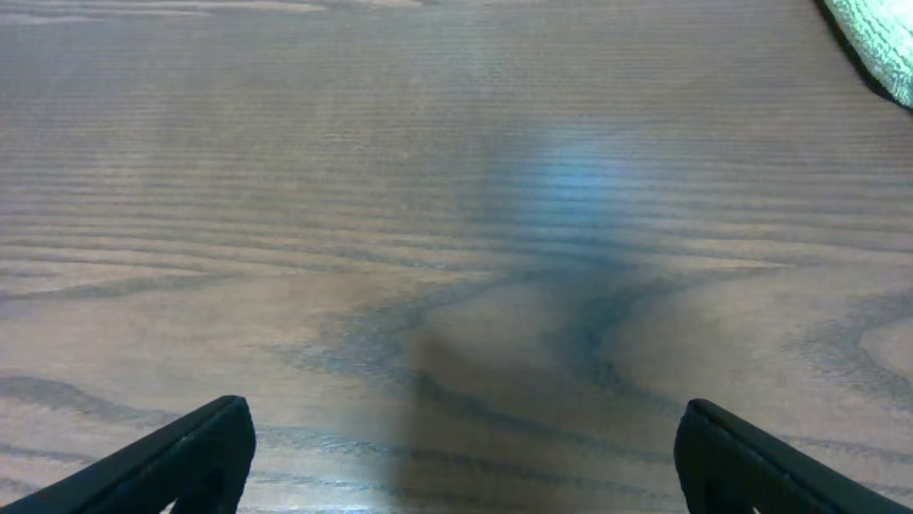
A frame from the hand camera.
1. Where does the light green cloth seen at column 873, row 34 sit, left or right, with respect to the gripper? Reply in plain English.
To bring the tool in line with the light green cloth seen at column 873, row 34, nudge it right.
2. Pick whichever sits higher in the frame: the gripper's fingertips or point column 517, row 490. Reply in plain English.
The gripper's fingertips are higher in the frame.
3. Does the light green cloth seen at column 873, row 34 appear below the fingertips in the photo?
No.
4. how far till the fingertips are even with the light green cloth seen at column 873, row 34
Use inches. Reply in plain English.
Moving straight along its axis, the tool tip reaches the level of the light green cloth seen at column 873, row 34 after 7.5 inches.
